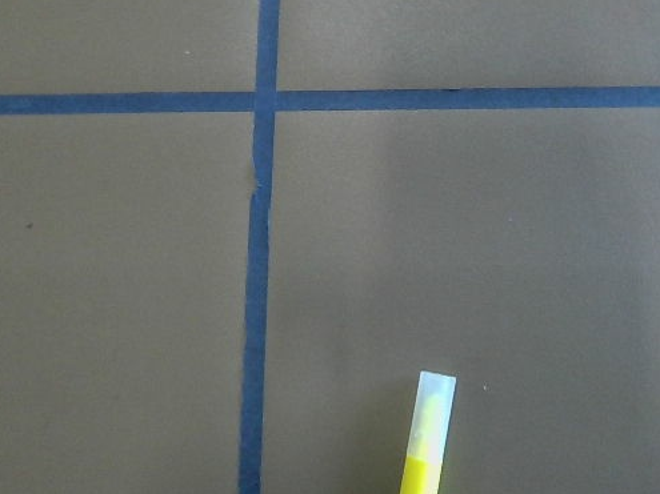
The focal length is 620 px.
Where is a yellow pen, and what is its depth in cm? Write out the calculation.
Position in the image: (436, 392)
Endpoints: (404, 471), (438, 477)
Span in the image = √((438 − 404)² + (477 − 471)²) = 35 px
Actual span ≈ 1.4 cm
Distance from the camera = focal length × actual span ÷ span in the image = 620 × 1.4 ÷ 35 = 24.8 cm
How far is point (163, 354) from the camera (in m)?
0.279
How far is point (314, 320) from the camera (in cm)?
27.9
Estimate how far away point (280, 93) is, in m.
0.296
